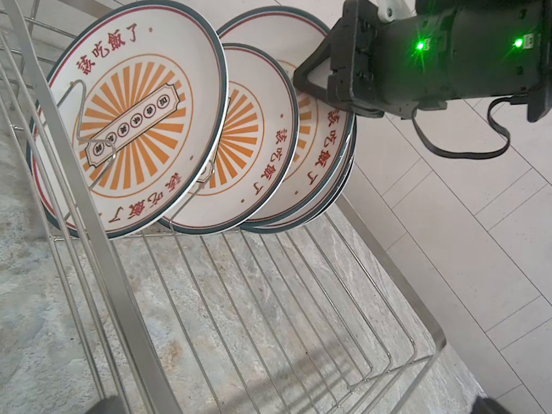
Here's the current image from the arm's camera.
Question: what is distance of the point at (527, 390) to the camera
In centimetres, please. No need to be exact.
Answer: 64

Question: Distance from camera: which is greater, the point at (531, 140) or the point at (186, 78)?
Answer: point at (531, 140)

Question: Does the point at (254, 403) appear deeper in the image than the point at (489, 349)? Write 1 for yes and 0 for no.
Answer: 0

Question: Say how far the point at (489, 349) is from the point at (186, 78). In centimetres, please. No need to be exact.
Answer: 72

